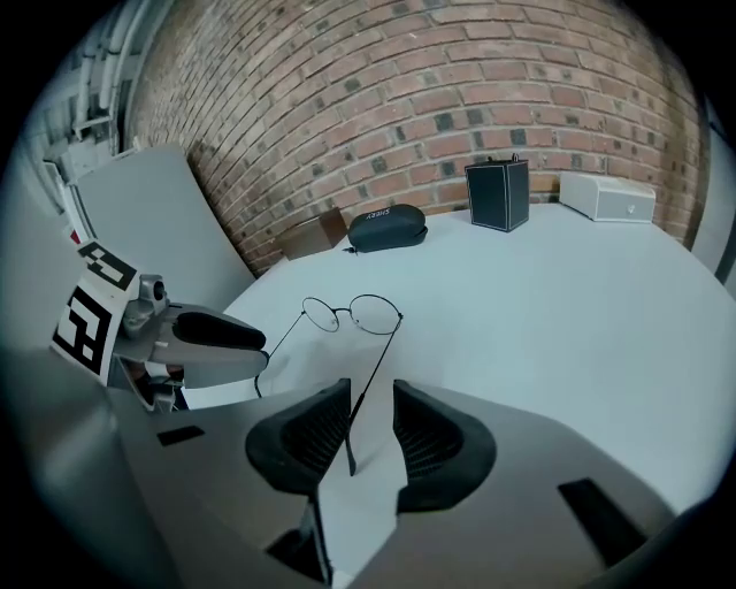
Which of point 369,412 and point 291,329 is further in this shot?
point 291,329

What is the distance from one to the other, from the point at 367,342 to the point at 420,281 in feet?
0.369

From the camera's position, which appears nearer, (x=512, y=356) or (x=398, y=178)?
(x=512, y=356)

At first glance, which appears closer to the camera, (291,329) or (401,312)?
(401,312)

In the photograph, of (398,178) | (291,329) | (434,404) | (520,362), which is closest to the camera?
(434,404)

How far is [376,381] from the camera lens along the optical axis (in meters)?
0.143

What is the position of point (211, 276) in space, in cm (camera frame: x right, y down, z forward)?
(-70.0, -8.1, 59.2)

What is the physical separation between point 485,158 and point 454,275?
1.231 feet

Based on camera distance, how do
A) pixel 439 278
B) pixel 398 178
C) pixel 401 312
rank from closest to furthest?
pixel 401 312 < pixel 439 278 < pixel 398 178

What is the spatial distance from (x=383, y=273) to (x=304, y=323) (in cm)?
14.9

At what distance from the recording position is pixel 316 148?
41.1cm

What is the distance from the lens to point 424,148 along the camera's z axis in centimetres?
35.2

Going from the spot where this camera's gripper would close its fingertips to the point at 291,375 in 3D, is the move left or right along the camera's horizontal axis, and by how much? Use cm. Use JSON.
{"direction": "left", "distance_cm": 8.5}

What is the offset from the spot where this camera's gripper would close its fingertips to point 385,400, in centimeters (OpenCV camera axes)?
(1.8, 3.2, 2.1)

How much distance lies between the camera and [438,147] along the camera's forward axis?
340 mm

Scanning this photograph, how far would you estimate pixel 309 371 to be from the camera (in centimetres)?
17.5

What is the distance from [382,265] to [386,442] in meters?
0.259

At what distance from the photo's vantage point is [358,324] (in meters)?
0.208

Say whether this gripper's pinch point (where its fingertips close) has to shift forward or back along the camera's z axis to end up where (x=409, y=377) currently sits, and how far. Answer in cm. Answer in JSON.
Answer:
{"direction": "forward", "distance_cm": 2.9}

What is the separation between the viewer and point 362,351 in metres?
0.174

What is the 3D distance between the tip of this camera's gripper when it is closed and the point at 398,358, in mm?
58

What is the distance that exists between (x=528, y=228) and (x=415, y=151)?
0.325m

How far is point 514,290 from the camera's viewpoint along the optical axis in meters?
0.161

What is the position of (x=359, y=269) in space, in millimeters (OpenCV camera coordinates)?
(-24, -48, 324)

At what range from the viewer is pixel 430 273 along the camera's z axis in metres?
0.240

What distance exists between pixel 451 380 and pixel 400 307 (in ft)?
0.337

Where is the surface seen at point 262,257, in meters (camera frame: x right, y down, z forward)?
(-0.554, -0.194, 0.785)
